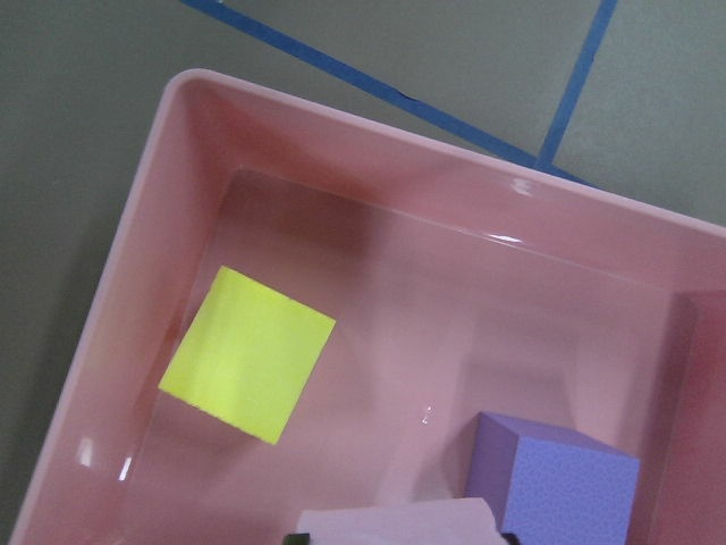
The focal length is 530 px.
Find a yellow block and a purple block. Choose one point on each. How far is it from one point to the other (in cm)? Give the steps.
Yellow block: pixel (243, 362), depth ~ 25.0 cm
Purple block: pixel (558, 487), depth ~ 25.5 cm
Difference across the image ~ 16.3 cm
Depth difference = 25.5 - 25.0 = 0.5 cm
Distance = sqrt(difference across the image**2 + depth difference**2) = sqrt(16.3**2 + 0.5**2) = 16.3 cm
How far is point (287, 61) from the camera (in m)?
0.32
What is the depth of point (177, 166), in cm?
24.1
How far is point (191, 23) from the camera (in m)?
0.32
